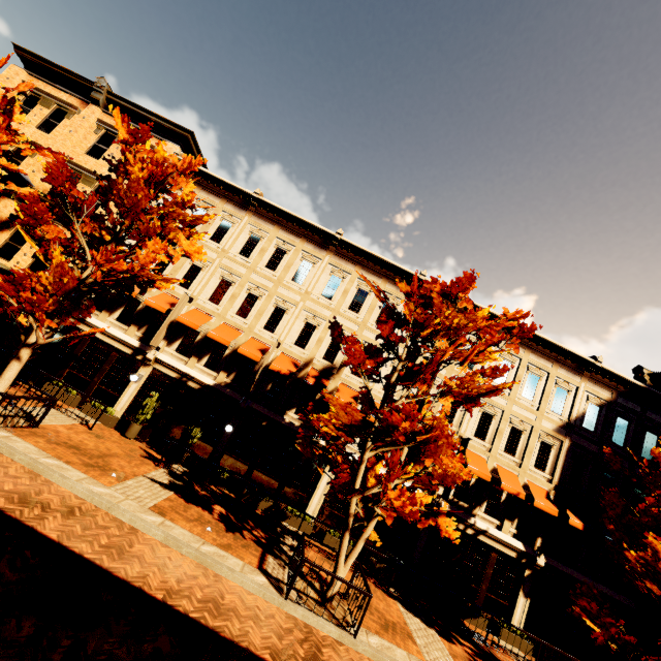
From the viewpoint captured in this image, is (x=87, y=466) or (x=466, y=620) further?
(x=466, y=620)

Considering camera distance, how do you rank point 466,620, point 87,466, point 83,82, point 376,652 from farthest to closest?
point 83,82 > point 466,620 > point 87,466 > point 376,652

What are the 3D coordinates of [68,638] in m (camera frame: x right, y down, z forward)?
(-3.83, 4.51, 4.83)

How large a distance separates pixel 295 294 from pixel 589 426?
16.5 m

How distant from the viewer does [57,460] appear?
9383 mm

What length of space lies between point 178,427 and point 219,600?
10792mm

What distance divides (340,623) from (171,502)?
6.04m

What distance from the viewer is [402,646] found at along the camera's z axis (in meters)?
9.16

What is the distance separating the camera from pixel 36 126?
1841 cm

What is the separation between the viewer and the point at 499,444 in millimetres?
16141

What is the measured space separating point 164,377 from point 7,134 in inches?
468

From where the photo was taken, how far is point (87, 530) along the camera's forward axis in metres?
7.37

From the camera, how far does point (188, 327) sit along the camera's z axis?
652 inches

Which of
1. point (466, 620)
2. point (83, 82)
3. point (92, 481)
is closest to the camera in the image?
point (92, 481)

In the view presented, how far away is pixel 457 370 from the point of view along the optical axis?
17.1m

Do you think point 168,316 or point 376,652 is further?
point 168,316

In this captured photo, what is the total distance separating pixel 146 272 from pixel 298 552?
10024 mm

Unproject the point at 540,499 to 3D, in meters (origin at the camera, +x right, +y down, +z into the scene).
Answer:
(9.53, 7.66, 14.98)

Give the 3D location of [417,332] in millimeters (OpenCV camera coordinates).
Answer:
(2849, 51, 10789)

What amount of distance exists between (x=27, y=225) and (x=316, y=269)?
11.7 meters

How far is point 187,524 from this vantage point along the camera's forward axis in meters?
9.67

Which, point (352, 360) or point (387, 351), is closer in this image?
point (352, 360)

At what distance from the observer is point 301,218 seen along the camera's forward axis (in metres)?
17.8
